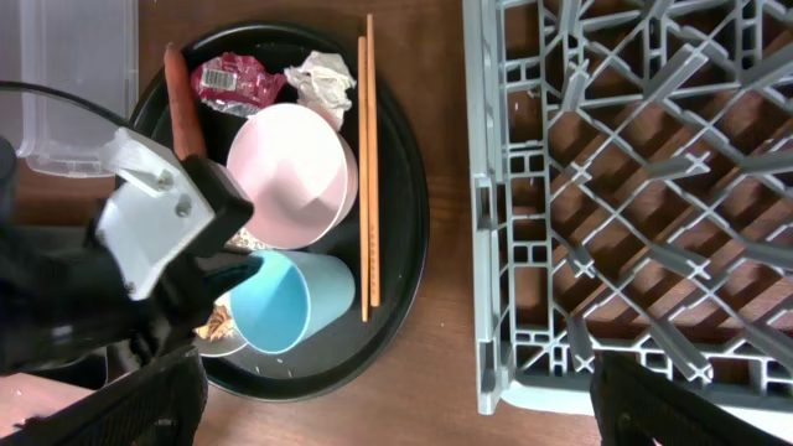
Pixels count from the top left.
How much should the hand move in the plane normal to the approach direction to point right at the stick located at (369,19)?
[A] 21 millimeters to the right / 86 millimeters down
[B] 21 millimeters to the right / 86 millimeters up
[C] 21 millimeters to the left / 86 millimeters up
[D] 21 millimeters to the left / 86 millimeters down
C
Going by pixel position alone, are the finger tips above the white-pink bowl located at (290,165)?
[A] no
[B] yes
A
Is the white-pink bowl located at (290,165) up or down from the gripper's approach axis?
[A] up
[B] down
B
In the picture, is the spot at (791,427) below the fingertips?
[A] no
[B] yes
B
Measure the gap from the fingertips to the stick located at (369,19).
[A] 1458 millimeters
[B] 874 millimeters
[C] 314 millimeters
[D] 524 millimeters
C
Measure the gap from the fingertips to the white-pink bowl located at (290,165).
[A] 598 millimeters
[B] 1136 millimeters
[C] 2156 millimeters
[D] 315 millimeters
D
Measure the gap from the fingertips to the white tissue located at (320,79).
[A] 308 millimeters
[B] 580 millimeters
A
